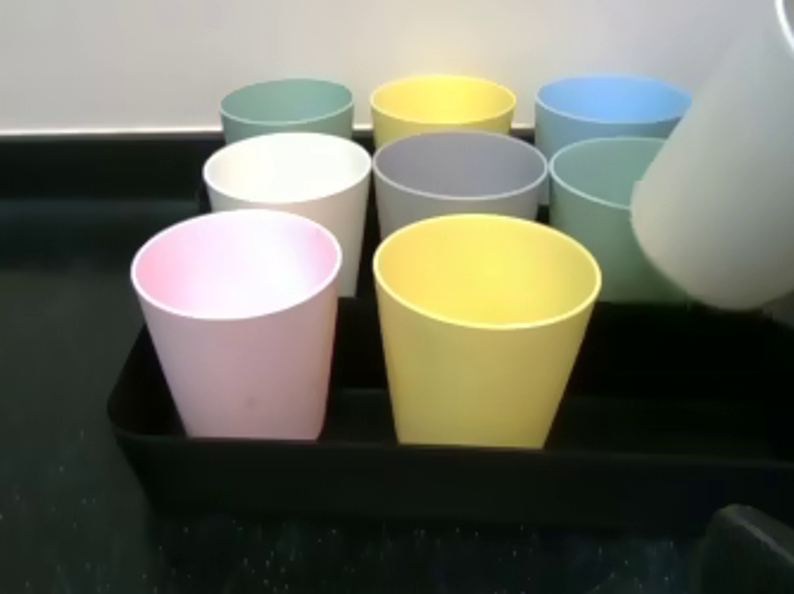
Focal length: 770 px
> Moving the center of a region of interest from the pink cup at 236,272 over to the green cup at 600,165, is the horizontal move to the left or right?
right
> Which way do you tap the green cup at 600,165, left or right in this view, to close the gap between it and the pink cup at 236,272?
left
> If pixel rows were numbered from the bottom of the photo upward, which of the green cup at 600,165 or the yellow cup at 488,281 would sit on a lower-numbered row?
the yellow cup
